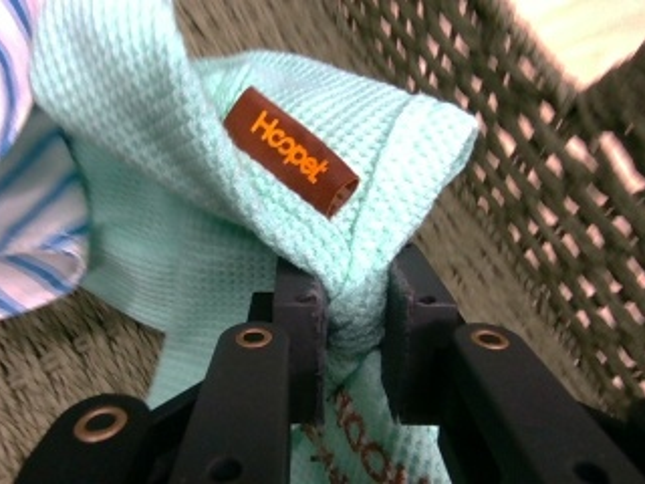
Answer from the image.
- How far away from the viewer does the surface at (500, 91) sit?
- 14.2 centimetres
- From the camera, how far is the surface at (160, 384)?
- 12.8 centimetres
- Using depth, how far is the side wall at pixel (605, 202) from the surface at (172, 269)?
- 12.8 centimetres
